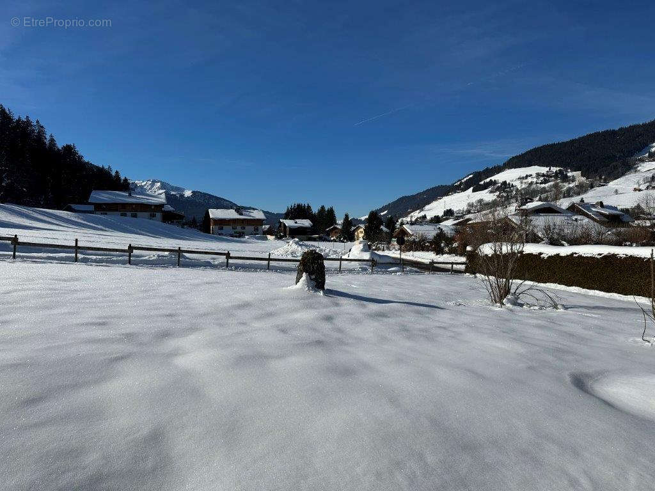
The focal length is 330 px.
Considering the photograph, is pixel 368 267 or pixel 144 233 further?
pixel 144 233

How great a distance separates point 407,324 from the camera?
258 inches

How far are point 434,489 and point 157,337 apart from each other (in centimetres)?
400

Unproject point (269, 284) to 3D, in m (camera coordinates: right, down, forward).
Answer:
(-1.93, 1.31, 11.00)

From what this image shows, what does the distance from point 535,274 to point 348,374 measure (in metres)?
20.2

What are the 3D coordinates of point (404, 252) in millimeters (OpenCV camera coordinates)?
(11928, 1138, 51188)

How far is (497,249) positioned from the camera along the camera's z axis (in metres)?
17.7

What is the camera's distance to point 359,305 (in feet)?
26.1

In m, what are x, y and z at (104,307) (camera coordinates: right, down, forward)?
(-4.18, 1.17, 6.21)

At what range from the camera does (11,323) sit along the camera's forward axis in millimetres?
4883

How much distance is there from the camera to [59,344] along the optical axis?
13.5 feet

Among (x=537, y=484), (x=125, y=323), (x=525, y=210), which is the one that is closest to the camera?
(x=537, y=484)

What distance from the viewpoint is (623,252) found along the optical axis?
1567 centimetres

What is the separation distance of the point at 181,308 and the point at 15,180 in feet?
253

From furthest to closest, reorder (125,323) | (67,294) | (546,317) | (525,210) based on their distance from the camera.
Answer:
1. (525,210)
2. (546,317)
3. (67,294)
4. (125,323)

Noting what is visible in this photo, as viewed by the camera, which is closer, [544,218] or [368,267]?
[368,267]

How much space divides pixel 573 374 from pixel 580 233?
36550 millimetres

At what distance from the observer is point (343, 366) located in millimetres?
4000

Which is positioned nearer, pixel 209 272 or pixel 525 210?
pixel 209 272

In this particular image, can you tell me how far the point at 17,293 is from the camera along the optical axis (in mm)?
6887

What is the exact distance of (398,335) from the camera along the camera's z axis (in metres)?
5.68

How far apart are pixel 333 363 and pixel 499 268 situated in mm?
9829

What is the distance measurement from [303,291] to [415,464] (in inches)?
247
